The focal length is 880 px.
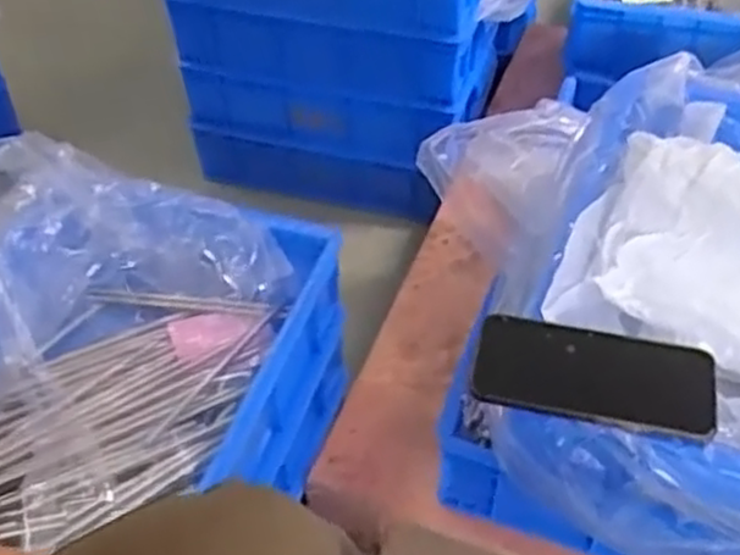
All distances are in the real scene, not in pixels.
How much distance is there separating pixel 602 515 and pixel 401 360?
0.375 metres

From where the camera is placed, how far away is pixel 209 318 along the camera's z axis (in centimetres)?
83.8

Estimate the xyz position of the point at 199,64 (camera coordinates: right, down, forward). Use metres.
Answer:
(-0.231, -0.291, 1.185)

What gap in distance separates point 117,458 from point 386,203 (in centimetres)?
62.4

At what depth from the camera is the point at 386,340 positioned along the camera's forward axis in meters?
0.985

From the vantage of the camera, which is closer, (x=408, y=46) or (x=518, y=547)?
(x=518, y=547)

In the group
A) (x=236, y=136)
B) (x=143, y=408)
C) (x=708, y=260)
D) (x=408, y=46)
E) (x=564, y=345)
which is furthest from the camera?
(x=236, y=136)

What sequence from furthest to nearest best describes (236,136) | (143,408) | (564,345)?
(236,136) → (143,408) → (564,345)

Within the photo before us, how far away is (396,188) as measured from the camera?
1.222 m

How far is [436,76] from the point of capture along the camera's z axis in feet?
3.522

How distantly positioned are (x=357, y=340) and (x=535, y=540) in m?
0.443

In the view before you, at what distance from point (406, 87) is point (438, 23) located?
118 millimetres

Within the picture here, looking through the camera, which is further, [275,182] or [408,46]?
[275,182]

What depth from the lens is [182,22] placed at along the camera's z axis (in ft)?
3.785

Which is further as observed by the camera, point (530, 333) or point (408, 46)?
point (408, 46)

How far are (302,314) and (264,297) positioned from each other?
0.095 m

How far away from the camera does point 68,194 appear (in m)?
0.798

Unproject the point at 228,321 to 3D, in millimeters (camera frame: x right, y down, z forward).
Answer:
(-134, 41, 835)

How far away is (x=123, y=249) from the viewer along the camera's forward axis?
0.808 meters

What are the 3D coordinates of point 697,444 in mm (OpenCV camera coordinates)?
(213, 108, 569)

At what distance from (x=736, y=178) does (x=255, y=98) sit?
2.376 feet

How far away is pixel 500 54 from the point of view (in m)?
1.322

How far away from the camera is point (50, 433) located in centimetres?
75.6
